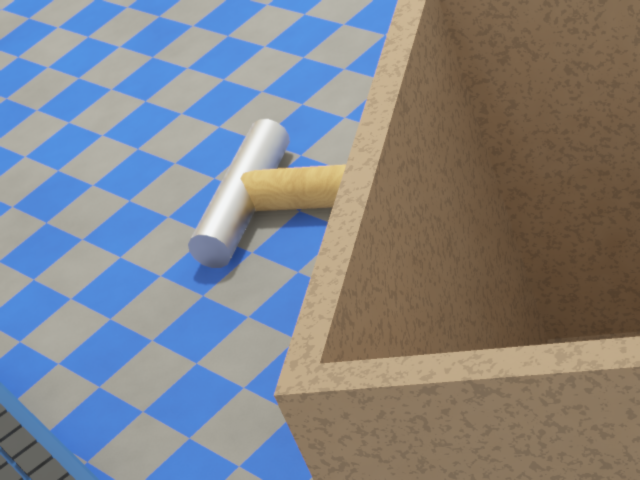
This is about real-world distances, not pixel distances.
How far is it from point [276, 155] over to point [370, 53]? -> approx 128mm
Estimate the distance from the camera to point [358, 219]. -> It's roughly 595mm from the lens.
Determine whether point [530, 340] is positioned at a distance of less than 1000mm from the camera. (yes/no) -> Yes
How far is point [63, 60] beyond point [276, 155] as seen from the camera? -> Approximately 219mm.
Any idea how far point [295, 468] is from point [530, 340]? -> Estimated: 134mm.
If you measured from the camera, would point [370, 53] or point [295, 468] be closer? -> The nearer one is point [295, 468].
